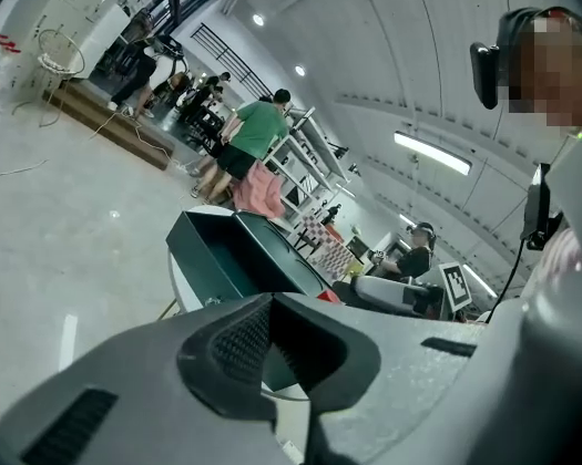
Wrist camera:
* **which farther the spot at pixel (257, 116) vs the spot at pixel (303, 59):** The spot at pixel (303, 59)
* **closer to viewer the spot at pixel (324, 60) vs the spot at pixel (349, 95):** The spot at pixel (324, 60)
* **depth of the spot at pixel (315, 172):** 313 centimetres
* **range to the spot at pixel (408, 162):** 304 centimetres
